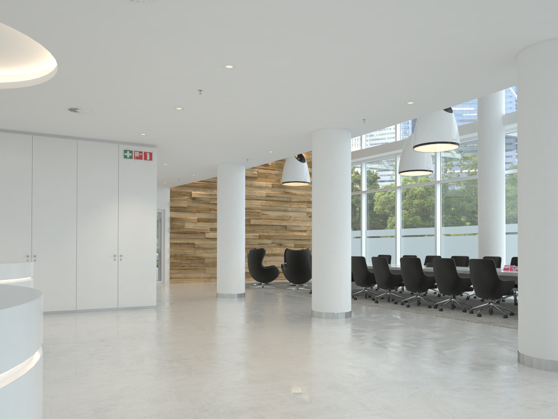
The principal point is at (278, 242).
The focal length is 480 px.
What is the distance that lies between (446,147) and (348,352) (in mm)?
5583

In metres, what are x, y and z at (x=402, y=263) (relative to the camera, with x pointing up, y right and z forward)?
(-0.39, 2.41, 9.43)

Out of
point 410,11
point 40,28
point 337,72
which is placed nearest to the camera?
point 410,11

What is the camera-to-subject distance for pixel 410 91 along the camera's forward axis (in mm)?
6037

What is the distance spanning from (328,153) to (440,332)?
3277 millimetres

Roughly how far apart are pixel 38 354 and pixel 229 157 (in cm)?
927

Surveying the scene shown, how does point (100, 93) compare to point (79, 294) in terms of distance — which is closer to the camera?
point (100, 93)

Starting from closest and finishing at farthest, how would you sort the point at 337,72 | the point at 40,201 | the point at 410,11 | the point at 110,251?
the point at 410,11, the point at 337,72, the point at 40,201, the point at 110,251

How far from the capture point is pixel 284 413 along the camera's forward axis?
332cm

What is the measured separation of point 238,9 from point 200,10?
0.32 meters

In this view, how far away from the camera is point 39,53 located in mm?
5413

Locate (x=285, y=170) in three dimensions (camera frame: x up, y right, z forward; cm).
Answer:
(216, 19, 1444)

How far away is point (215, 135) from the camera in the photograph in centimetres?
837

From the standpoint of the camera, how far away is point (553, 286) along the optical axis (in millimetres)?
4492

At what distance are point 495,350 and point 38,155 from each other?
7.59m

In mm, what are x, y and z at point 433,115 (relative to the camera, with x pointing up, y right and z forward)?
(2380, 2896, 9060)

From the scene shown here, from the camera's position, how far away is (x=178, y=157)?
34.2 feet

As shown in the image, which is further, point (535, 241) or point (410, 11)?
point (535, 241)

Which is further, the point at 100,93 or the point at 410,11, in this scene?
the point at 100,93

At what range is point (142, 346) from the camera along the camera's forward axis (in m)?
5.59

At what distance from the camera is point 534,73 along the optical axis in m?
4.63

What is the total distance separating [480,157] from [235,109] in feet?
26.9

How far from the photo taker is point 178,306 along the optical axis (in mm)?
9506
